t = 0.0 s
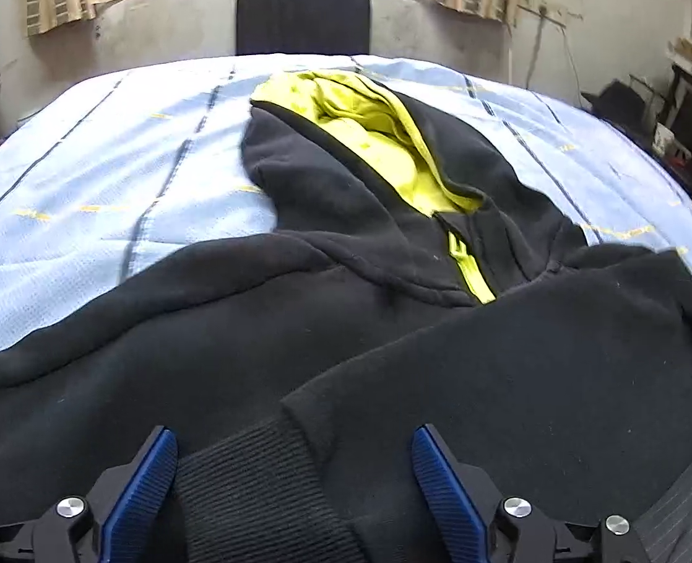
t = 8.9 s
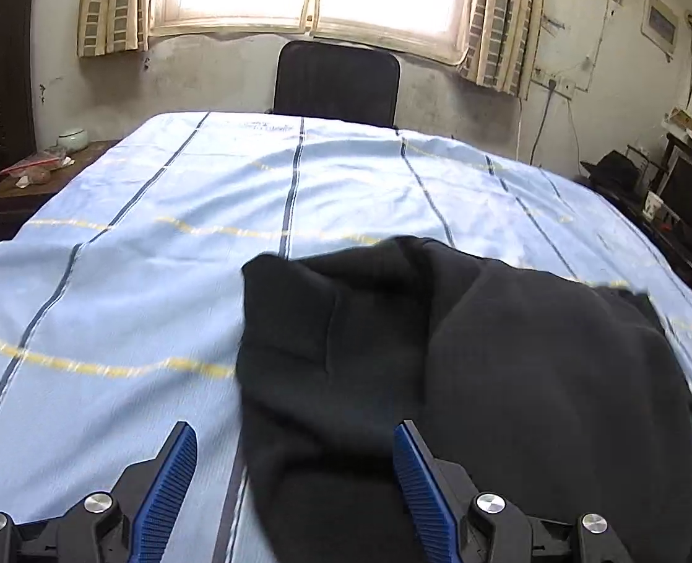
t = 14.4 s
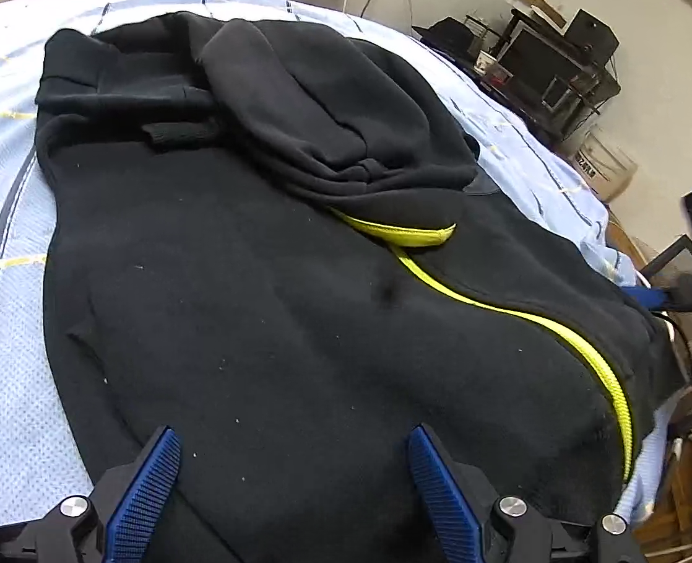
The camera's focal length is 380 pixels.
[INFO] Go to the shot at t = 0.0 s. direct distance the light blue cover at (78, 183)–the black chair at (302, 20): 109.3cm.
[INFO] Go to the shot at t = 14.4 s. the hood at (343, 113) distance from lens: 24.6cm.
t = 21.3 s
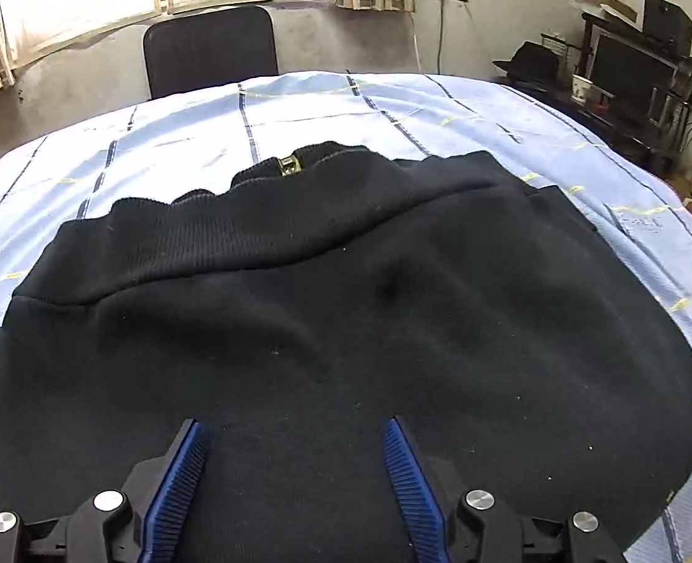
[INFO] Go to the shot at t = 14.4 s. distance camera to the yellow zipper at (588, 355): 12.4cm.
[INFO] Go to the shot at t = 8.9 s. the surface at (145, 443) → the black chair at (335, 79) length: 132.4cm.
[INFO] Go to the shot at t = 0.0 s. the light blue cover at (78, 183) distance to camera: 22.5cm.
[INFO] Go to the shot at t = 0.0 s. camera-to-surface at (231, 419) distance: 11.5cm.
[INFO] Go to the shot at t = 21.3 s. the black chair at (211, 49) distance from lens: 102.6cm.
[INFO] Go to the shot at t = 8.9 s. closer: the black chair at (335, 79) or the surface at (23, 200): The surface at (23, 200).
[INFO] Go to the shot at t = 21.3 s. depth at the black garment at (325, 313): 13.5cm.
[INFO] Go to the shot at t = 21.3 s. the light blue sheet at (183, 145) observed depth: 36.4cm.
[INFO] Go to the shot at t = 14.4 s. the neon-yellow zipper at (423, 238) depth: 21.2cm.
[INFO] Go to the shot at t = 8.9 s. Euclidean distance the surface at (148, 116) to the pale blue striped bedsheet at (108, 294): 131.4cm.
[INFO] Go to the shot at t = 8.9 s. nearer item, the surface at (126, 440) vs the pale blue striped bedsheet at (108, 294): The surface at (126, 440).
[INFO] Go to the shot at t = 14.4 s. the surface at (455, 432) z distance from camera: 11.4cm.
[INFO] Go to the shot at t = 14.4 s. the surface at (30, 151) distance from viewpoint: 16.3cm.
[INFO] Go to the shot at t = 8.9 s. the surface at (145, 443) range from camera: 14.9cm.
